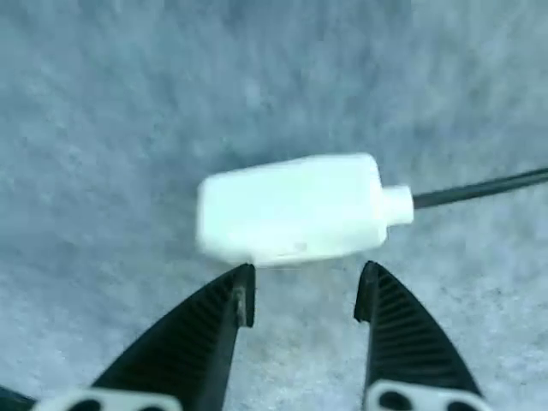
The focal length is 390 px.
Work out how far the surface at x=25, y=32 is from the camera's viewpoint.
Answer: Approx. 0.094 m.
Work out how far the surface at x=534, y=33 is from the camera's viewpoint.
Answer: Approx. 0.088 m.
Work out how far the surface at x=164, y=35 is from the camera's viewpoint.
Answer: Approx. 0.093 m.
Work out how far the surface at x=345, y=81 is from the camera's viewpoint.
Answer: Approx. 0.097 m.
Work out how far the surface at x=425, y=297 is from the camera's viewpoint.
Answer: Approx. 0.139 m.
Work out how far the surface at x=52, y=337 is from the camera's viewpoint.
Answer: Approx. 0.165 m.
